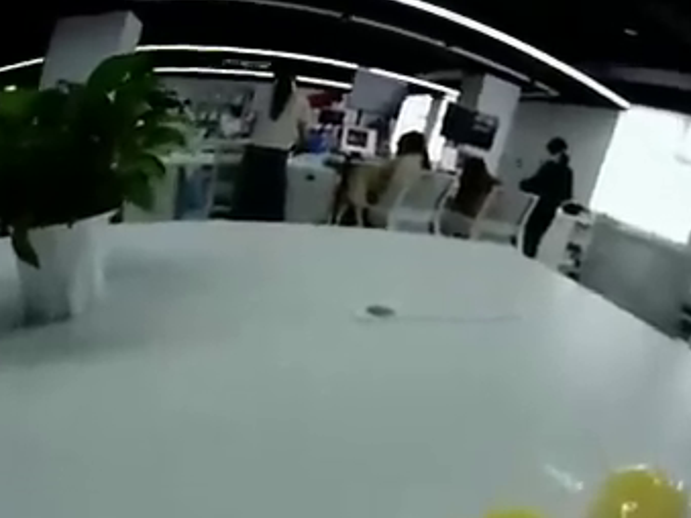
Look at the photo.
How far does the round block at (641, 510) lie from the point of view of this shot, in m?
0.216 m
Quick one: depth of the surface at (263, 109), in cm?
263.2 cm
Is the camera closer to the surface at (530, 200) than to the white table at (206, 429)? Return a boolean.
false
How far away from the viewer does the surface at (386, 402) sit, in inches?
15.7 in
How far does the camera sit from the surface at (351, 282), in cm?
73.3 cm
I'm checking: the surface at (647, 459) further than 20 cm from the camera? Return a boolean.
true
